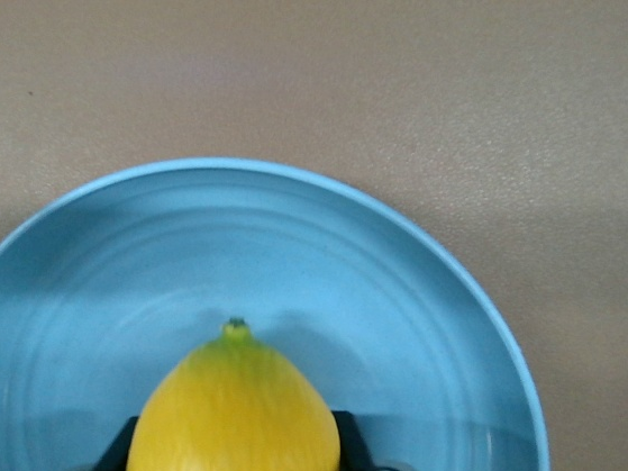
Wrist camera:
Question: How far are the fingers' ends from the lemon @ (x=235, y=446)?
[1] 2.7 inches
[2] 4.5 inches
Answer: 1

